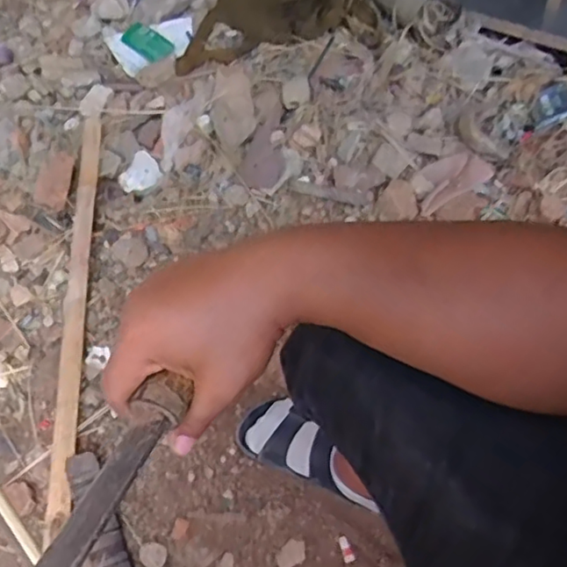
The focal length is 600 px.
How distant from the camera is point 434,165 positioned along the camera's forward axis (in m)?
0.996

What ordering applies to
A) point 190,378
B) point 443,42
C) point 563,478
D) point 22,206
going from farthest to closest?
point 443,42 > point 22,206 > point 563,478 > point 190,378

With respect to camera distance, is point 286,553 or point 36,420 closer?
point 286,553

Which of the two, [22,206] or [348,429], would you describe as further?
[22,206]

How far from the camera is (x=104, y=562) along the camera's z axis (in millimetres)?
715

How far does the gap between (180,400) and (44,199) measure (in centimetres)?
74.0

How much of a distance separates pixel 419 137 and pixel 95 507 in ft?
2.800

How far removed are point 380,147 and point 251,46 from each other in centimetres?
31.9

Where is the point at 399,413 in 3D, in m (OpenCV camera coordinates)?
(0.078, 0.088, 0.403)

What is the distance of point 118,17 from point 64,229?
488 mm

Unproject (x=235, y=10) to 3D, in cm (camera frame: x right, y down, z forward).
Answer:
(-9.0, -50.4, 115.0)

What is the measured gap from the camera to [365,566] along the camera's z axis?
74.3cm

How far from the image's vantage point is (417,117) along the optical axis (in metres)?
1.033

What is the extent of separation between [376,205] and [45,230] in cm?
53.3

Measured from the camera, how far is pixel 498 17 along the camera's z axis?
110.0 cm

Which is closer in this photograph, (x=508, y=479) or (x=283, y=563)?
(x=508, y=479)

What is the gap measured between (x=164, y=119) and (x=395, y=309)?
830 mm

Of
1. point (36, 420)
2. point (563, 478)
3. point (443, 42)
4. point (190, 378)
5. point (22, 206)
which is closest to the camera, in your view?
point (190, 378)

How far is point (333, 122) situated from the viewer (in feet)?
3.345

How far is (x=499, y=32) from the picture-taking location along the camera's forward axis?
110.8 centimetres

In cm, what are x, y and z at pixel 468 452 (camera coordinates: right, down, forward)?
(12.2, 11.2, 39.6)

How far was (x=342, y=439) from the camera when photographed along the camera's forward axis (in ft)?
1.457

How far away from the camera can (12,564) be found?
0.740 metres
